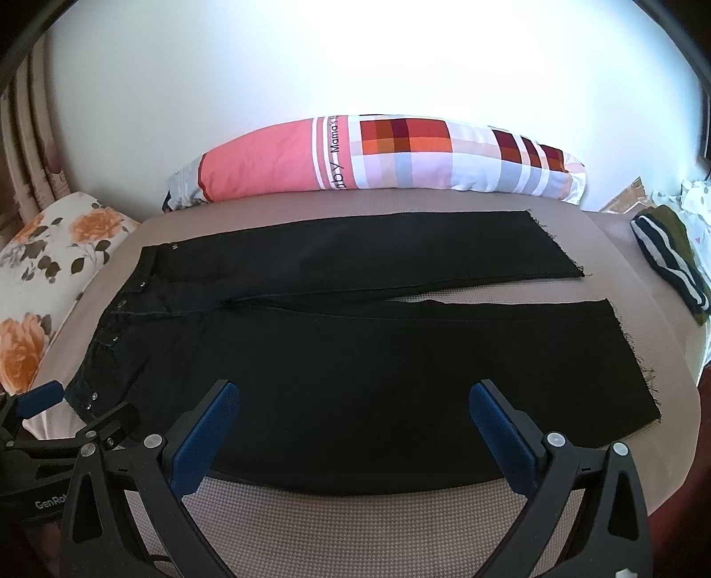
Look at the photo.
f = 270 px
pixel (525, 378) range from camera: 8.7 inches
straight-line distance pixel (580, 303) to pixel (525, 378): 6.6 inches
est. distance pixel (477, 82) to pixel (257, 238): 21.9 inches
